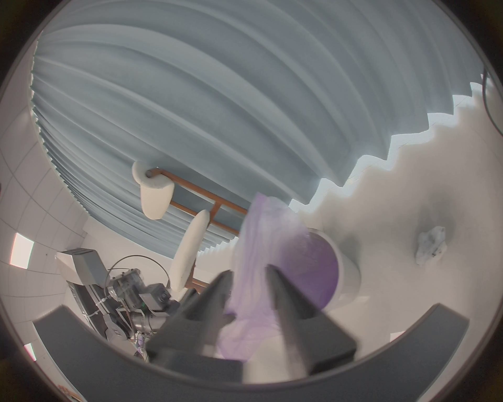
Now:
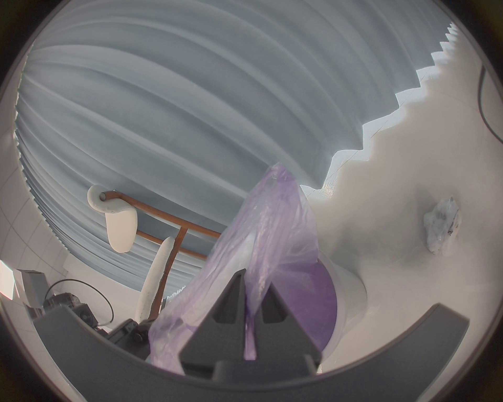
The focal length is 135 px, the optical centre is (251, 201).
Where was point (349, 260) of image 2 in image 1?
[352, 251]
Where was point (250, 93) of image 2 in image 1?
[295, 94]
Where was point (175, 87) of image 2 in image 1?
[224, 78]
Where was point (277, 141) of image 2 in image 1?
[313, 141]
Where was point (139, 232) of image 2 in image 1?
[172, 202]
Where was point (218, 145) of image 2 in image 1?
[258, 135]
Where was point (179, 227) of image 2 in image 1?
[213, 202]
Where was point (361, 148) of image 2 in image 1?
[385, 158]
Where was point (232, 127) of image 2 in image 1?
[274, 122]
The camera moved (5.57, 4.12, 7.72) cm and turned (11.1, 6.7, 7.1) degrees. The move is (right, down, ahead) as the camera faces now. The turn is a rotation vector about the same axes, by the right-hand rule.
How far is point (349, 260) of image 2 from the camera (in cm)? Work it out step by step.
In image 1: (352, 251)
Lens distortion: too large to triangulate
Depth ≈ 30.3 cm
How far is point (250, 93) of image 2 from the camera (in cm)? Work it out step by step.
In image 1: (295, 94)
Lens distortion: too large to triangulate
Depth ≈ 31.4 cm
